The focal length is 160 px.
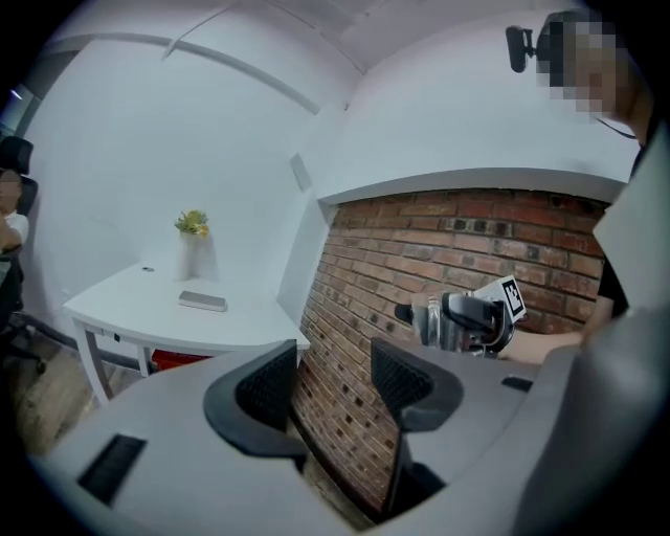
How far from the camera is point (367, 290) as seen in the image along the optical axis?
2.182 ft

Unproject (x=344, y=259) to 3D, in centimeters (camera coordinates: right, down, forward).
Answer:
(5.2, -4.0, 82.3)

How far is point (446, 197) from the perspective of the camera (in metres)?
0.487

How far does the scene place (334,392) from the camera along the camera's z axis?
2.100 ft

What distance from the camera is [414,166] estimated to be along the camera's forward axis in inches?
17.87

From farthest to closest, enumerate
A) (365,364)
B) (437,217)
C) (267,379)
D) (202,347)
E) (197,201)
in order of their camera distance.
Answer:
(197,201), (365,364), (437,217), (202,347), (267,379)

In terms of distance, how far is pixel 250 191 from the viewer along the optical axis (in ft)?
2.671

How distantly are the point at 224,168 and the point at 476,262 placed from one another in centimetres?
121.8

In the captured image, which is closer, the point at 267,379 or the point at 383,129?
the point at 267,379

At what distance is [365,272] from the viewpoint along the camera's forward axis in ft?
2.286

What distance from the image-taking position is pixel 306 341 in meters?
0.554

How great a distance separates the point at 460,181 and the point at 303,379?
1.197m

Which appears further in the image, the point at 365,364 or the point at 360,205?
the point at 360,205

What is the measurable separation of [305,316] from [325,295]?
0.223m

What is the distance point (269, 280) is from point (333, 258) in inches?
17.45

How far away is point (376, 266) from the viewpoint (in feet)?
2.174

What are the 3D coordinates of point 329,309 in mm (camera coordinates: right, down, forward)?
(-31, 224, 815)
